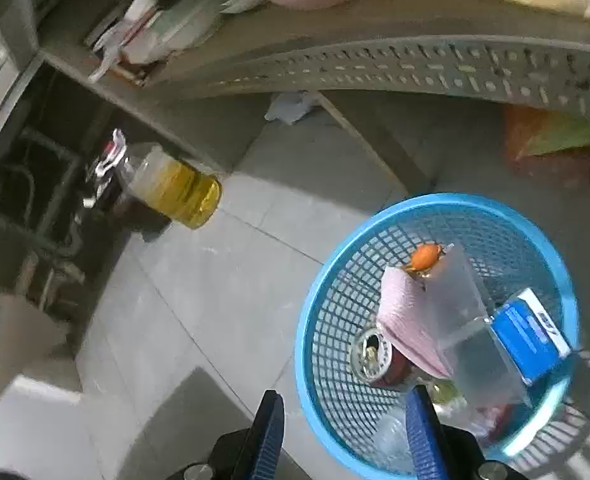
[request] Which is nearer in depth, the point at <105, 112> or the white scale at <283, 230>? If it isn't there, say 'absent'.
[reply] absent
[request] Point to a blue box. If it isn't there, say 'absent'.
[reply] <530, 334>
